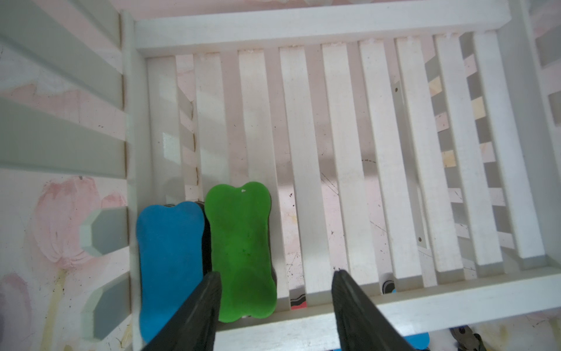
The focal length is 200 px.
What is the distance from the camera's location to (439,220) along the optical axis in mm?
138

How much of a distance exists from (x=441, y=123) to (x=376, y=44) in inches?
2.95

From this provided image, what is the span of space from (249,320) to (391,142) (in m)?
0.146

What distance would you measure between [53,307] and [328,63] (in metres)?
0.398

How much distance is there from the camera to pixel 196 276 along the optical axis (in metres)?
0.110

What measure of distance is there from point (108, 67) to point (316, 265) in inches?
6.63

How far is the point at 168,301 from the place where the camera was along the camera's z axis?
10.8 centimetres

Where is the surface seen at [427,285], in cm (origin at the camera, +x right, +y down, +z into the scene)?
(10.3, 7.4, 13.5)

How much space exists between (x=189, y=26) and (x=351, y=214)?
0.530ft

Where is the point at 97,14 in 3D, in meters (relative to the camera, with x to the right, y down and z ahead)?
(-0.100, -0.082, 0.109)

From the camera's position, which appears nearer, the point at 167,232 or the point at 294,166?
the point at 167,232

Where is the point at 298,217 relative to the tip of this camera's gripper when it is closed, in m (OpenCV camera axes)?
(0.014, -0.021, 0.038)

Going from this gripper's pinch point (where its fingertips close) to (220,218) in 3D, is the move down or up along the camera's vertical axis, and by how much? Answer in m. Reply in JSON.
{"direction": "up", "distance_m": 0.025}

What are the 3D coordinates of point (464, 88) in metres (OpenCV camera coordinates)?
(0.144, -0.059, 0.150)

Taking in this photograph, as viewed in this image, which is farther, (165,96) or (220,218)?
(165,96)

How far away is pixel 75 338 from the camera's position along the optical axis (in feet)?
0.782

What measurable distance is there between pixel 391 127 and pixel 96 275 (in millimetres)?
360

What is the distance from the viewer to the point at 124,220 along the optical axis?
4.38 inches

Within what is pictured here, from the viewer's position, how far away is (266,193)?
117mm

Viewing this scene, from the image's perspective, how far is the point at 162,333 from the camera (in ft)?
0.199

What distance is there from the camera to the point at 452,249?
13.6 cm

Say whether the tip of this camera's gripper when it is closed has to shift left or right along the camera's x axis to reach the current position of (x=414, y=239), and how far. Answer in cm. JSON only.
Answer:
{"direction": "right", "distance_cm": 9.5}

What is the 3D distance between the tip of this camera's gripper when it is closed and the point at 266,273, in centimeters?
1.7

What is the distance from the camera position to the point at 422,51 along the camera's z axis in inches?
5.97
